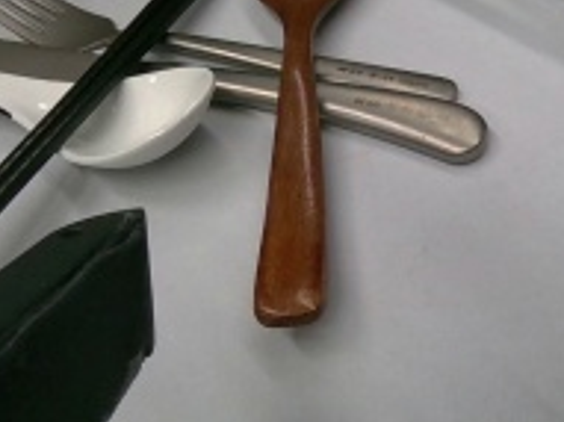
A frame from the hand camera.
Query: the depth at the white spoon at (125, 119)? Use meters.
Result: 0.196 meters.
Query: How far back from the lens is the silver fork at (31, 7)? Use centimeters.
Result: 26.5 centimeters.
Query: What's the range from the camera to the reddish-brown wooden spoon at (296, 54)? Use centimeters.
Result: 19.5 centimeters.
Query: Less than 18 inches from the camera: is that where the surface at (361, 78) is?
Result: Yes.
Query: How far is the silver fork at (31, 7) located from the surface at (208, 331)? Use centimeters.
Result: 17.3 centimeters.
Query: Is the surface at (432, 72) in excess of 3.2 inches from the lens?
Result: Yes.
